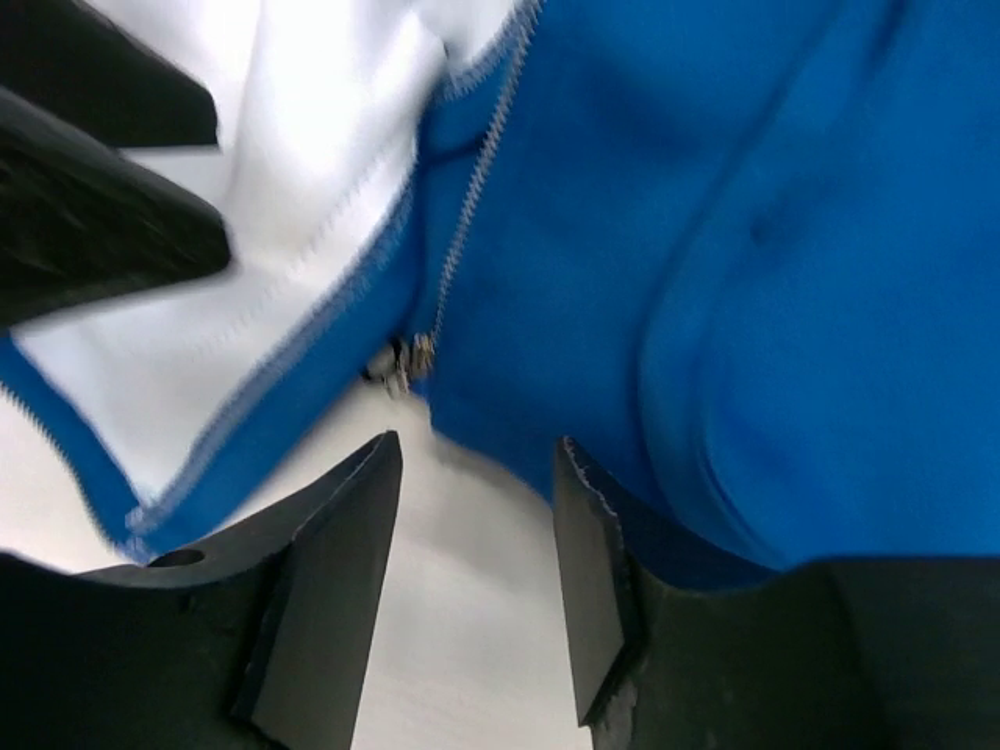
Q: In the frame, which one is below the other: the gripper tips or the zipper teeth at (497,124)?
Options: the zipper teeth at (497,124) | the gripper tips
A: the gripper tips
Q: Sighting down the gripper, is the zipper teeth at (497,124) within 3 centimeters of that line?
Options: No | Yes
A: No
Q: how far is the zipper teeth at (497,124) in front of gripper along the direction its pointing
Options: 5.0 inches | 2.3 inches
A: 2.3 inches
